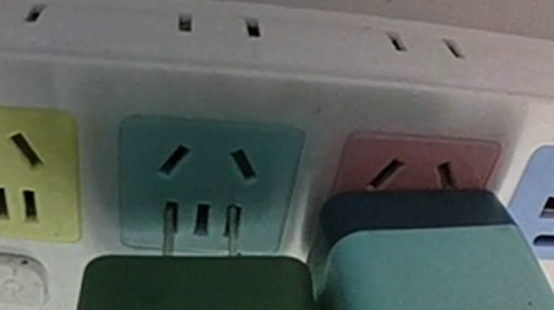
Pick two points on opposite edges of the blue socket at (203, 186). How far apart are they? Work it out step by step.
Real size ≈ 3.3 cm
Edges: (119, 182), (291, 192)
Apparent size = √((291 - 119)² + (192 - 182)²) = 172 px
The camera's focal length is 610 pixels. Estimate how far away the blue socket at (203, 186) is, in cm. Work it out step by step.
Distance = focal length × real size / apparent size = 610 × 3.3 / 172 = 11.7 cm
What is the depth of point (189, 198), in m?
0.117
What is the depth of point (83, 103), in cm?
10.6
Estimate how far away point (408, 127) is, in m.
0.108
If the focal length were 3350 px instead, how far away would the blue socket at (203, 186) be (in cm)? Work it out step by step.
Distance = focal length × real size / apparent size = 3350 × 3.3 / 172 = 64.3 cm
